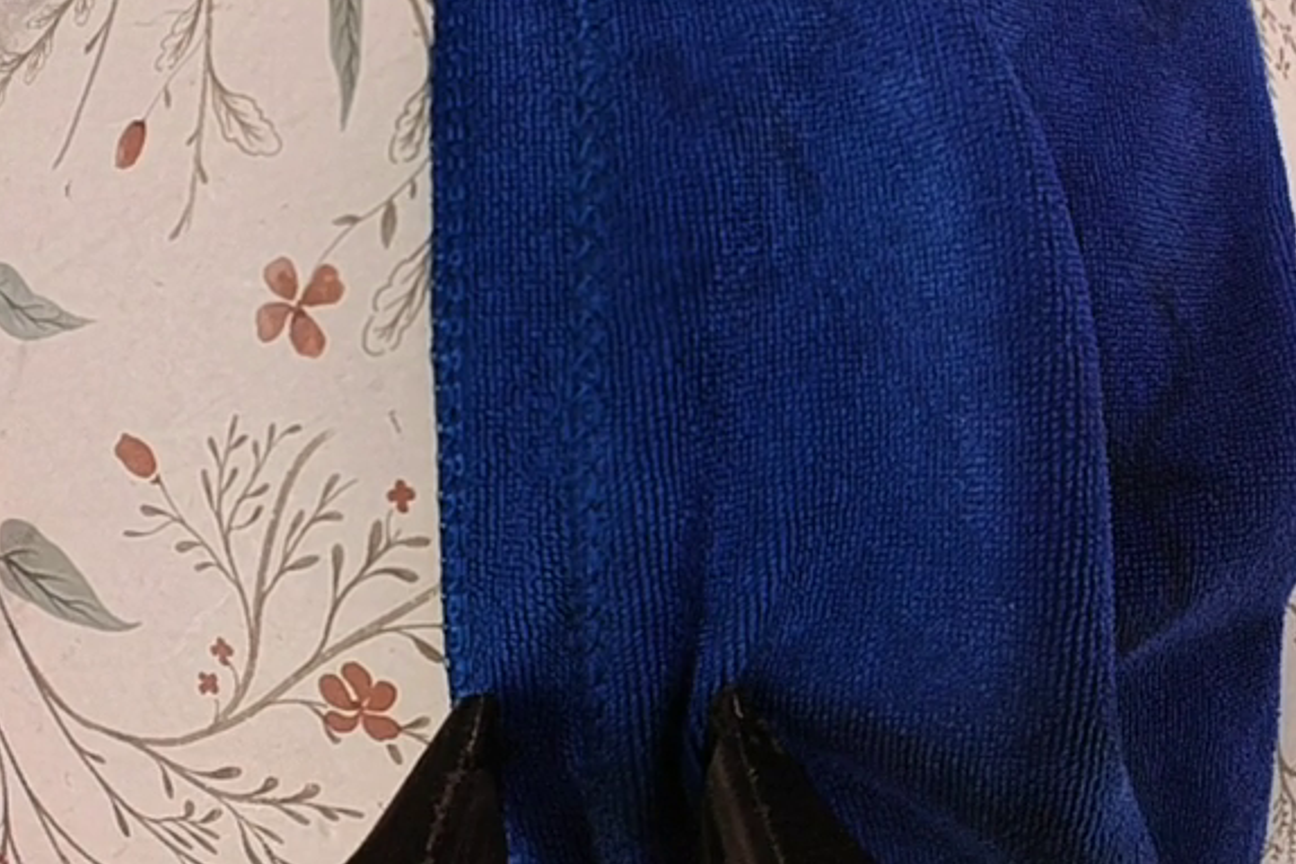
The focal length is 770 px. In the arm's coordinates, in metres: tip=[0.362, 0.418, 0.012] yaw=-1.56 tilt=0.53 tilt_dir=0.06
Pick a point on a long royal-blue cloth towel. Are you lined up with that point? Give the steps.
Long royal-blue cloth towel: at (870, 319)
Where the gripper would land: (601, 724)
Error right in the image ~ 0.035 m
Error up in the image ~ 0.053 m
Image right, in the arm's axes = (cos(yaw), sin(yaw)) = (cos(-1.56), sin(-1.56)) = (0.011, -1.000)
Image up, in the arm's axes = (-sin(yaw), cos(yaw)) = (1.000, 0.011)
Move = error right * image right + error up * image up = 0.035 * (0.011, -1.000) + 0.053 * (1.000, 0.011) = (0.053, -0.034) m
Goal = tip + move = (0.362, 0.418) + (0.053, -0.034) = (0.415, 0.384) m
Length of the move = sqrt(0.053**2 + (-0.034)**2) = 0.063 m
Lined up (within 0.02 m)? 0.063 >= 0.02, so no
